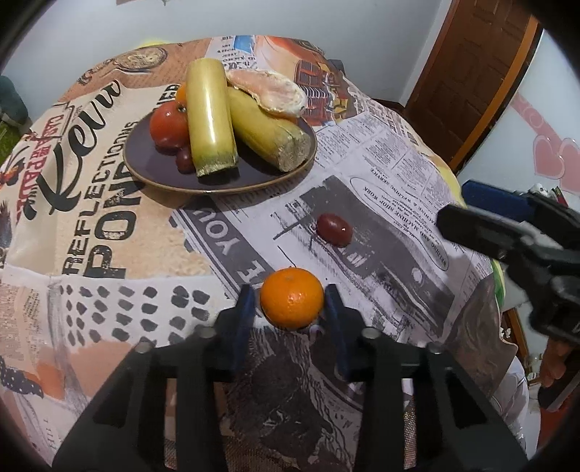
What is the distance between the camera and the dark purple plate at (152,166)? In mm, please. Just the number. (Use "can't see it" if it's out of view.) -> 155
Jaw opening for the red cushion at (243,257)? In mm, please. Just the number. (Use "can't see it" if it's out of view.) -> can't see it
